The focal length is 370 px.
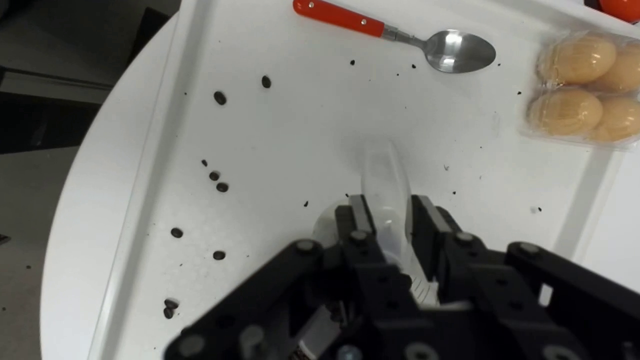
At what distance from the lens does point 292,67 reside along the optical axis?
34.4 cm

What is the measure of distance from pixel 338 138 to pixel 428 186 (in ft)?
0.351

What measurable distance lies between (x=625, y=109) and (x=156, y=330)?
490mm

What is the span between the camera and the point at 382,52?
354 mm

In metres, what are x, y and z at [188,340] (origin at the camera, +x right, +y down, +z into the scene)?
(-0.030, 0.036, 0.083)

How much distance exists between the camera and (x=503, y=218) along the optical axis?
0.394 m

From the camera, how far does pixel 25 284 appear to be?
1087 millimetres

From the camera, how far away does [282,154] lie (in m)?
0.353

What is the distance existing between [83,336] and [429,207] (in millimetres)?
367

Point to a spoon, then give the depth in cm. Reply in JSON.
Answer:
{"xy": [458, 51], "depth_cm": 34.9}

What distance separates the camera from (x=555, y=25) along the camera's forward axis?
1.205 ft

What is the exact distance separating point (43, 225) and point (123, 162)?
976 millimetres

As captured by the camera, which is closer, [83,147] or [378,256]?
[378,256]

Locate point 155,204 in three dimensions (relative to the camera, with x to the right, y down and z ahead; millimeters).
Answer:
(-152, 22, 342)

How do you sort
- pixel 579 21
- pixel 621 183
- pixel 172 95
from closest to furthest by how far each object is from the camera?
pixel 172 95, pixel 579 21, pixel 621 183

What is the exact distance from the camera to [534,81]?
1.242 ft

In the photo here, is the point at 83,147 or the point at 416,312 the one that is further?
the point at 83,147

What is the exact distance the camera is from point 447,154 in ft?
1.233
